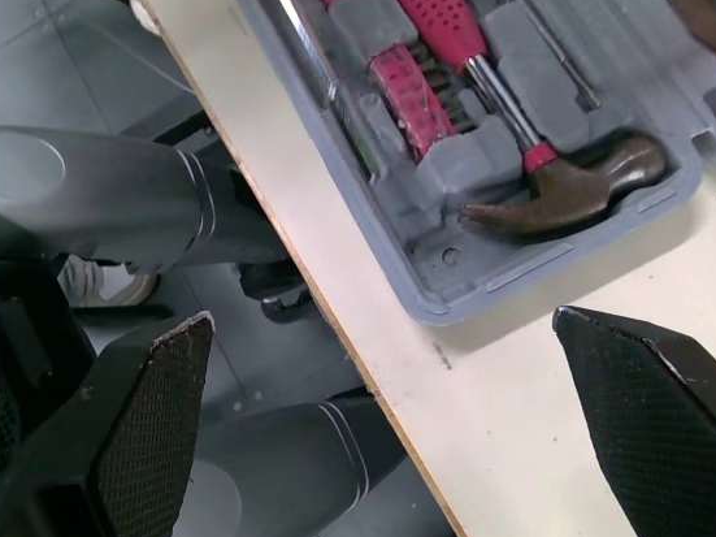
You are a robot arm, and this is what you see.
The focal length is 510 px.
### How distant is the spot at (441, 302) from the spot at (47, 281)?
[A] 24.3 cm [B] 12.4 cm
A

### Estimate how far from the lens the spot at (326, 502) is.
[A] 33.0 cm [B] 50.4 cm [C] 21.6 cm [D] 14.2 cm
A

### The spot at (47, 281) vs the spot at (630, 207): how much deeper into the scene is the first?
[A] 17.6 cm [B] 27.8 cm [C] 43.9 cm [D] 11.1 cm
D

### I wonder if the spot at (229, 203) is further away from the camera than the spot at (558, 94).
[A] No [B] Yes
B

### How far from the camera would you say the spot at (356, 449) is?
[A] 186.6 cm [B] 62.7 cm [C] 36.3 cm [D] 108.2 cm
C

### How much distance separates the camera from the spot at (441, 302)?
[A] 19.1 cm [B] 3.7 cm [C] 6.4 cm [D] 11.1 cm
A

